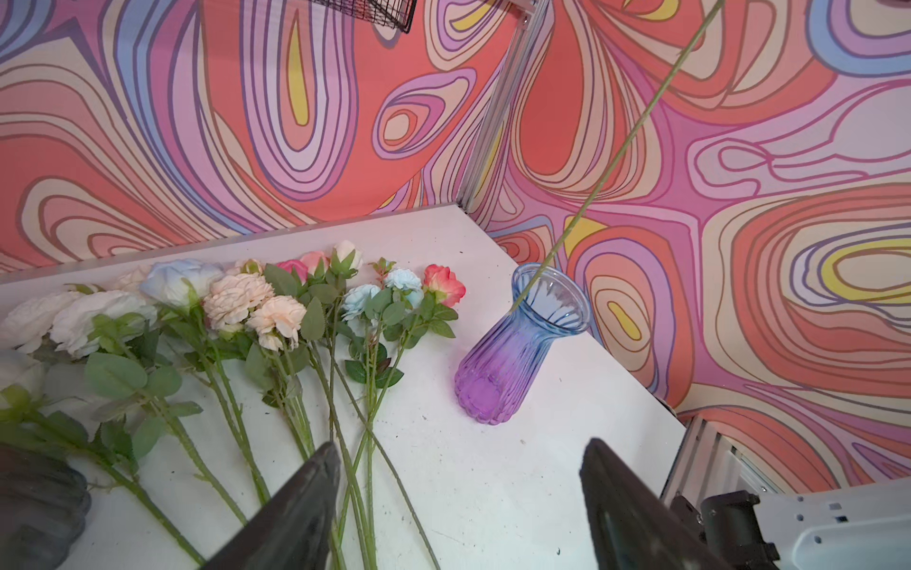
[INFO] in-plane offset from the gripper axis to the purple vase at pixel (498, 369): 0.056 m to the right and 0.194 m down
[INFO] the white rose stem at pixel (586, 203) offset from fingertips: 0.144 m to the right, 0.002 m up and 0.282 m forward
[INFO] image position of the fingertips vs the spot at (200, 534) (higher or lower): higher
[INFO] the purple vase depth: 0.413 m
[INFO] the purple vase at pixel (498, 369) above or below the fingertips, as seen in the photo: above
